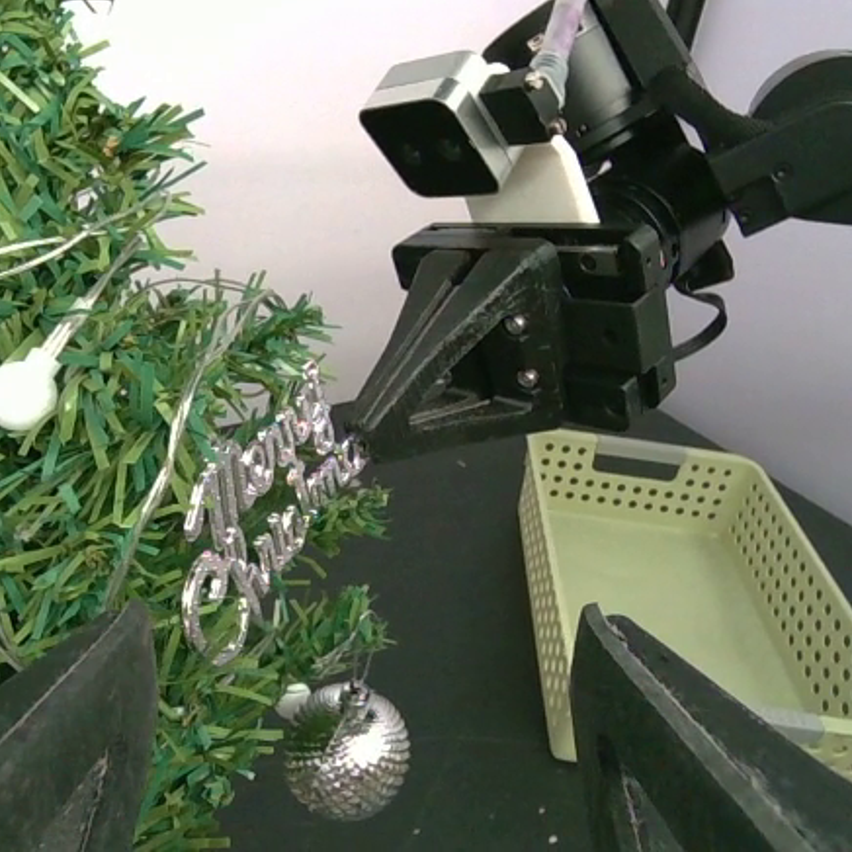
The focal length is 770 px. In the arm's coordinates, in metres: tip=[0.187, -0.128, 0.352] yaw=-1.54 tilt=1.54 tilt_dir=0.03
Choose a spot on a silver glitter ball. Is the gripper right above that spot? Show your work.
Silver glitter ball: at (348, 749)
Spot straight below the gripper: below the picture
Offset right in the picture ≈ 0.011 m
Offset up in the picture ≈ 0.110 m
Picture right, in the arm's axes = (cos(yaw), sin(yaw)) = (cos(-1.54), sin(-1.54)) = (0.031, -1.000)
Picture up, in the arm's axes = (-sin(yaw), cos(yaw)) = (1.000, 0.031)
Move = offset right · picture right + offset up · picture up = 0.011 · (0.031, -1.000) + 0.110 · (1.000, 0.031) = (0.110, -0.008) m
Goal = tip + move = (0.187, -0.128) + (0.110, -0.008) = (0.297, -0.136) m
Distance to move = √(0.110² + (-0.008)²) = 0.110 m
Lined up (within 0.02 m)? 0.110 ≥ 0.02, so no
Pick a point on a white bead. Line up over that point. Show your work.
White bead: at (18, 393)
Spot straight below the gripper: below the picture
Offset right in the picture ≈ -0.076 m
Offset up in the picture ≈ 0.074 m
Picture right, in the arm's axes = (cos(yaw), sin(yaw)) = (cos(-1.54), sin(-1.54)) = (0.031, -1.000)
Picture up, in the arm's axes = (-sin(yaw), cos(yaw)) = (1.000, 0.031)
Move = offset right · picture right + offset up · picture up = -0.076 · (0.031, -1.000) + 0.074 · (1.000, 0.031) = (0.072, 0.078) m
Goal = tip + move = (0.187, -0.128) + (0.072, 0.078) = (0.259, -0.050) m
Distance to move = √(0.072² + 0.078²) = 0.106 m
Lined up before the move (within 0.02 m)? 0.106 ≥ 0.02, so no
